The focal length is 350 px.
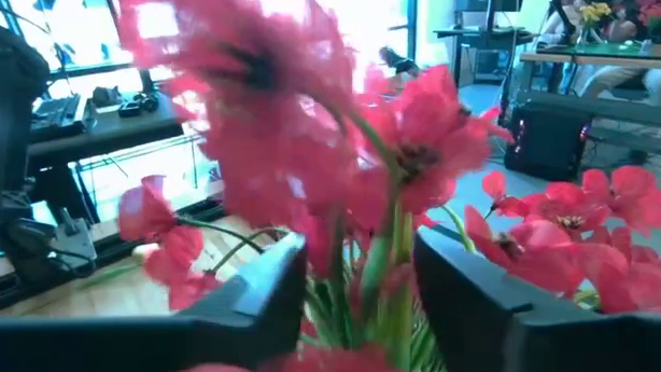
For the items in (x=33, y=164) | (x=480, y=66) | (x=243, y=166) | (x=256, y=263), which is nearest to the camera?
(x=256, y=263)

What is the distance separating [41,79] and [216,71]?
65.4 centimetres

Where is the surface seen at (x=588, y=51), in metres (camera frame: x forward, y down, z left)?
(2.493, -0.978, -1.872)

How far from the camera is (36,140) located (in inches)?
32.11

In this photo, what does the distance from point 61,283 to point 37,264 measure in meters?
0.049

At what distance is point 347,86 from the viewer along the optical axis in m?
0.099

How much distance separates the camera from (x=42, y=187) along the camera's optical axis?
0.824 meters

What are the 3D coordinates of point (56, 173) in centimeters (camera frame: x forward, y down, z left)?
(83.6, -3.1, 66.0)

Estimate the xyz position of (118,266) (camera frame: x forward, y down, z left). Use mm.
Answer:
(638, 148, 388)

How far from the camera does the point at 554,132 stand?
8.714ft

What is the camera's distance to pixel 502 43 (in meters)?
2.981

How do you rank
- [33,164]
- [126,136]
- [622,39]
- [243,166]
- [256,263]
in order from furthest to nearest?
[622,39] > [126,136] > [33,164] > [243,166] > [256,263]

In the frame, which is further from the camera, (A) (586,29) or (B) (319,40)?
(A) (586,29)

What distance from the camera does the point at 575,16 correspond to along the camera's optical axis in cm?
261.6

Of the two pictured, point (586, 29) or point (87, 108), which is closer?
point (87, 108)

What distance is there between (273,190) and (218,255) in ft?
1.969

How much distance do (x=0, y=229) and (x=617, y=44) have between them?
3433mm

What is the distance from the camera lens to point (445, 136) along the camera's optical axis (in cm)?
10.3

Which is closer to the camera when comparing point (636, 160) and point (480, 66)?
point (636, 160)

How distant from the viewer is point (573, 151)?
261.6 cm

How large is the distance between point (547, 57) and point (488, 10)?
66.2 centimetres

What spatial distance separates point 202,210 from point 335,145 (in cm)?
73.8

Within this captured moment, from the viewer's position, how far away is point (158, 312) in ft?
1.762
